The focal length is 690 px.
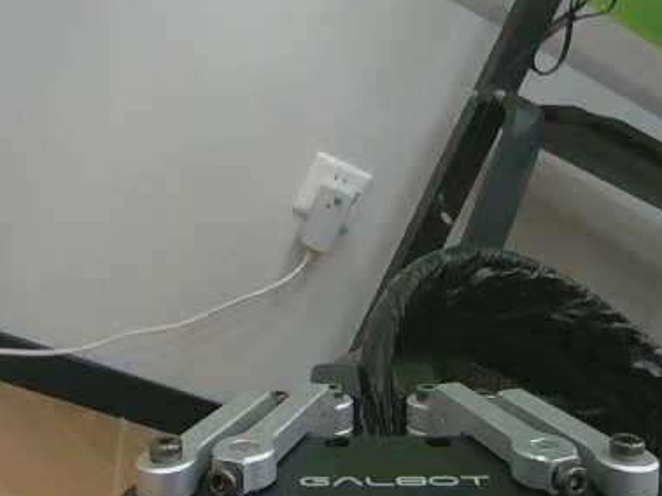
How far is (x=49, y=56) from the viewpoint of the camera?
2.675ft

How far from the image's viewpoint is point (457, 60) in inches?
36.49

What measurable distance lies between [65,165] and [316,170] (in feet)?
1.029

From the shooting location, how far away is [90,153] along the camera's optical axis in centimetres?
85.3

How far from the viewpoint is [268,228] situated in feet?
3.034

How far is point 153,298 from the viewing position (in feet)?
2.999

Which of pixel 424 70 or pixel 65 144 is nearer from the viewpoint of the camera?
pixel 65 144

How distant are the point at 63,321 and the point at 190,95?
0.332 m

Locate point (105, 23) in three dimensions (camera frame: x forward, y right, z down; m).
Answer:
(0.820, -0.270, -0.269)

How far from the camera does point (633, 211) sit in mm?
1046

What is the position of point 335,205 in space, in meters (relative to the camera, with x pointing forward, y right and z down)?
(0.903, 0.006, -0.055)

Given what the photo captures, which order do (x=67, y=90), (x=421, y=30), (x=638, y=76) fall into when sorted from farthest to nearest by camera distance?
(x=638, y=76)
(x=421, y=30)
(x=67, y=90)

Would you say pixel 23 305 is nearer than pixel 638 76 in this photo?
Yes

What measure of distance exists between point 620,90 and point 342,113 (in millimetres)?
418

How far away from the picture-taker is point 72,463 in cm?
79.6

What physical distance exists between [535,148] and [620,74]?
0.369 metres

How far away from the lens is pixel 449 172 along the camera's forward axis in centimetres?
83.5

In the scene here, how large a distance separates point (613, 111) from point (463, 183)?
322 millimetres

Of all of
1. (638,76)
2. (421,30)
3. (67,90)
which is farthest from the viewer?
(638,76)

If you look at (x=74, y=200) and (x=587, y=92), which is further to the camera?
(x=587, y=92)

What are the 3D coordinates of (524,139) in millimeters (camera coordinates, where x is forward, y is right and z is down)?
(716, 202, -113)

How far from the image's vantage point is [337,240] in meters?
0.949

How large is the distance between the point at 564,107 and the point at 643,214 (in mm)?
424
